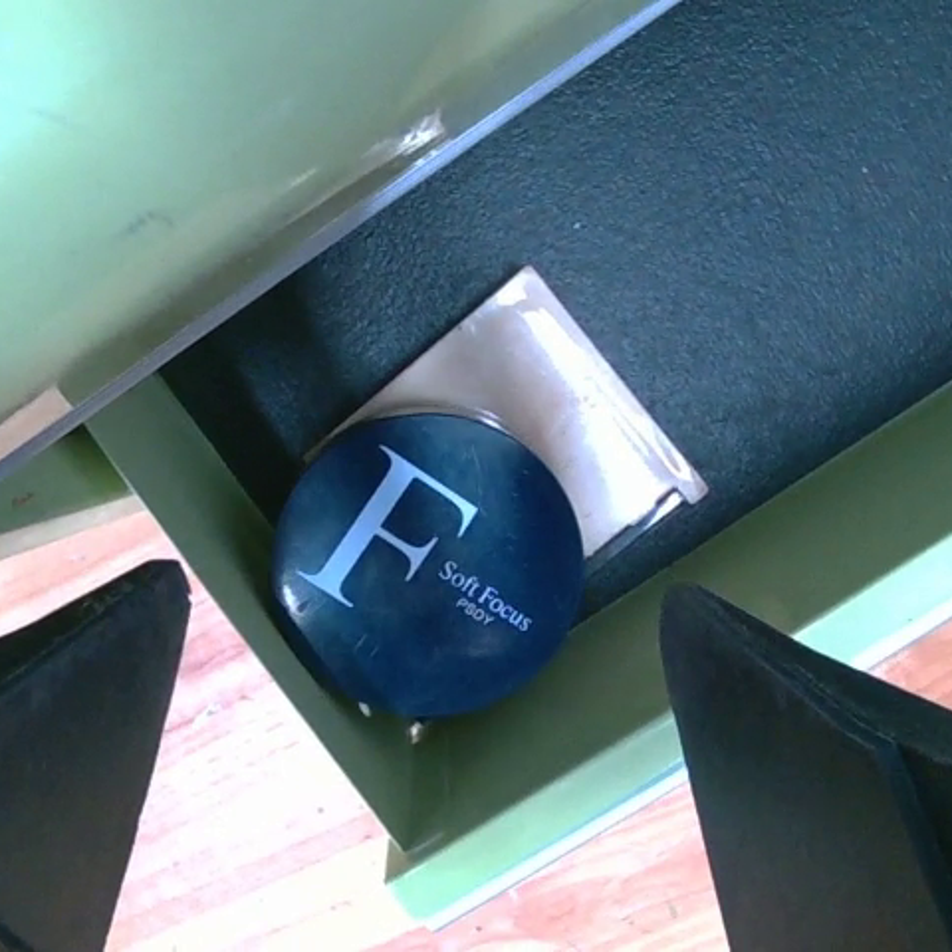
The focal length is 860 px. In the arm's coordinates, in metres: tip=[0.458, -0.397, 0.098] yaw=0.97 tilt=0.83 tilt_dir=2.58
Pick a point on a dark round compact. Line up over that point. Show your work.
Dark round compact: pixel (431, 556)
Spot straight below the gripper: (428, 572)
Gap right in the image ≈ 0.001 m
Gap up in the image ≈ 0.003 m
Image right, in the arm's axes = (cos(yaw), sin(yaw)) = (cos(0.97), sin(0.97)) = (0.565, 0.825)
Image up, in the arm's axes = (-sin(yaw), cos(yaw)) = (-0.825, 0.565)
Move = gap right * image right + gap up * image up = 0.001 * (0.565, 0.825) + 0.003 * (-0.825, 0.565) = (-0.002, 0.003) m
Goal = tip + move = (0.458, -0.397) + (-0.002, 0.003) = (0.456, -0.394) m
Length of the move = sqrt((-0.002)^2 + 0.003^2) = 0.004 m
Lined up to begin with (within 0.02 m)? 0.004 < 0.02, so yes
